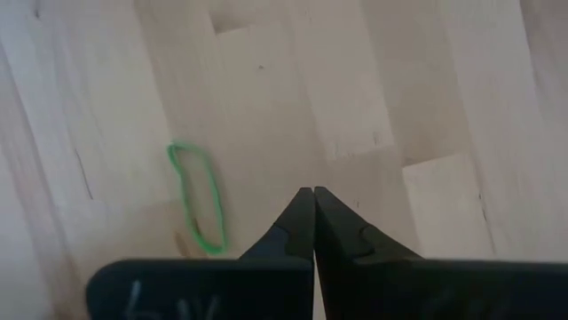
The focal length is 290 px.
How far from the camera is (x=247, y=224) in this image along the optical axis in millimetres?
189

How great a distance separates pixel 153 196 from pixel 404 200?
0.16 metres

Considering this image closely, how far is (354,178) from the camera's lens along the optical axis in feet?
0.60

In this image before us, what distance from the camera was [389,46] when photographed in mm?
179

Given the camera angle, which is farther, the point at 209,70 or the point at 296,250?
the point at 209,70

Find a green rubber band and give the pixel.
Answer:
(200, 197)

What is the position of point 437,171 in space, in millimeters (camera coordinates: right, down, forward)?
(98, 7, 182)

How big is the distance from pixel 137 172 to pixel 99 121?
42 mm

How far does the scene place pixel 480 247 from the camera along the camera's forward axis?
184 millimetres

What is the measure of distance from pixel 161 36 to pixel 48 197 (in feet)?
0.44

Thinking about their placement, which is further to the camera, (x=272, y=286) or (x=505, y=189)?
(x=505, y=189)

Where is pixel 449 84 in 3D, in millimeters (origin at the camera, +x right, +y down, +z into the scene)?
(104, -47, 179)

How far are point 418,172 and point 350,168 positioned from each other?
0.143 ft

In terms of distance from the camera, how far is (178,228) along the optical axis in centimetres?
19.1

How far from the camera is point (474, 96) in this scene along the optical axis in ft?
0.59

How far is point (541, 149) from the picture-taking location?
7.06 inches

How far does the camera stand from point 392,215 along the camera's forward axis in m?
0.18

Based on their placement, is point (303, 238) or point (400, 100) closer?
point (303, 238)
